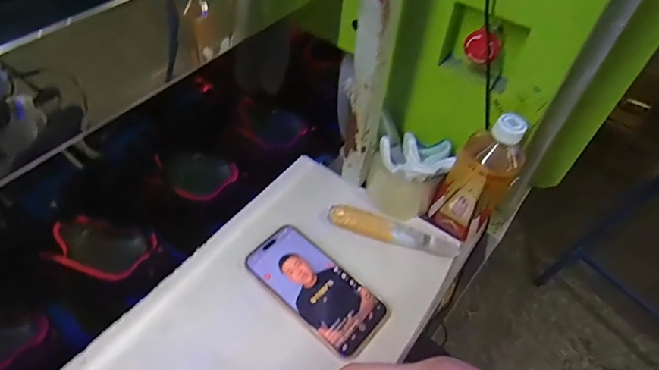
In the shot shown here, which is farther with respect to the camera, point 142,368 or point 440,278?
point 440,278

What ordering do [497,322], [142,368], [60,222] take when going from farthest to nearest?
[497,322] > [60,222] > [142,368]

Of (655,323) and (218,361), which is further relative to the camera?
(655,323)

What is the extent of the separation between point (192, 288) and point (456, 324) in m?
1.11

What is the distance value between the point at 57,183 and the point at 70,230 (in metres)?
0.25

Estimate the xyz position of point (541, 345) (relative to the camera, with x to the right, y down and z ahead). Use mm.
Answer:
(688, 521, 1392)

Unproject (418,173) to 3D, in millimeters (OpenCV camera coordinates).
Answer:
(107, -14, 514)

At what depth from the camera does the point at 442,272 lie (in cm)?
52.5

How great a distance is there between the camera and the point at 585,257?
1537mm

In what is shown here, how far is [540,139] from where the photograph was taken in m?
0.54

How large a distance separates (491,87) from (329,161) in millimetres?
344

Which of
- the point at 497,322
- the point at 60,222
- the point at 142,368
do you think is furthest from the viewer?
the point at 497,322

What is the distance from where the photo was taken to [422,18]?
18.94 inches

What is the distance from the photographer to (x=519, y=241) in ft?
5.53

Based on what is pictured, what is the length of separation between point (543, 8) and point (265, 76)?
0.46 m

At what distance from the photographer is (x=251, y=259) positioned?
501mm

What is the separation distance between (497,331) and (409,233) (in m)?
1.03

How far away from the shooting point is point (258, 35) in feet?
2.19

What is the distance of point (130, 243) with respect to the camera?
50.0 centimetres

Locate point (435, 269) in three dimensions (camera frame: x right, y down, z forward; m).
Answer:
(0.131, 0.104, 0.527)

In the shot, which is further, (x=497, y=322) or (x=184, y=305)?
(x=497, y=322)

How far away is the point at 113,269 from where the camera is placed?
50.5 cm

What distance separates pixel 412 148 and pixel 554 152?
299 millimetres
